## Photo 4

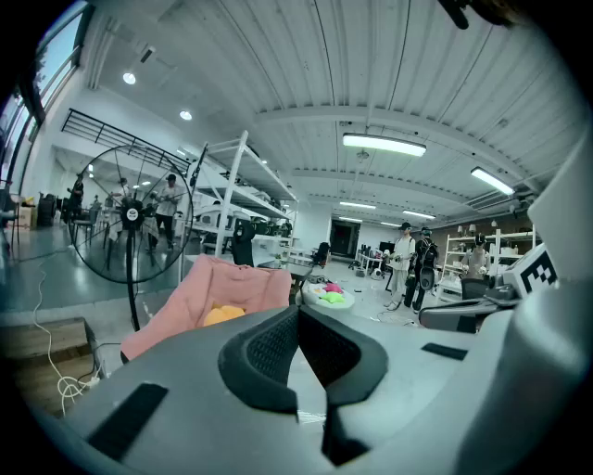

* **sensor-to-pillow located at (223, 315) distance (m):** 0.54
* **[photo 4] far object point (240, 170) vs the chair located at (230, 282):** point (240, 170)
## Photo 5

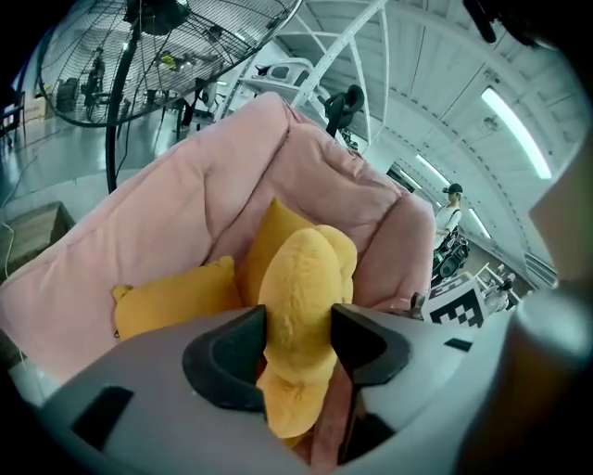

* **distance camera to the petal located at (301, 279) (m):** 0.09
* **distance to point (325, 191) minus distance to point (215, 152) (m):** 0.12
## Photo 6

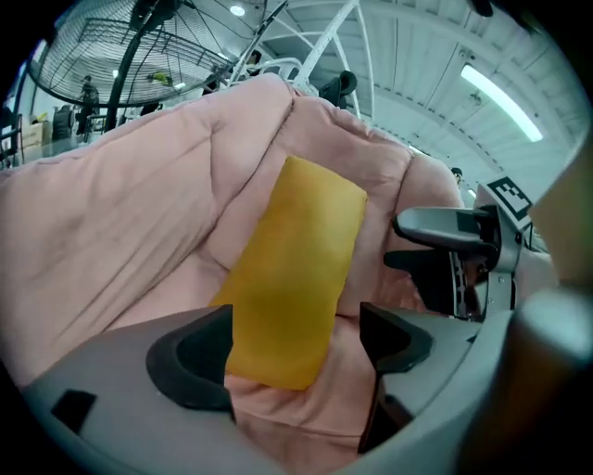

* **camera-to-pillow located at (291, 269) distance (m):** 0.15
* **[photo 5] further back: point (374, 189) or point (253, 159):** point (374, 189)
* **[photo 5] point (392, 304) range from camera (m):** 0.26
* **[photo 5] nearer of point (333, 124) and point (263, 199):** point (263, 199)
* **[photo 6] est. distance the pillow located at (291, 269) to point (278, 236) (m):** 0.04
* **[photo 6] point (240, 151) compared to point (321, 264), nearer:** point (321, 264)
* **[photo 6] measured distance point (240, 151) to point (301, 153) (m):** 0.14
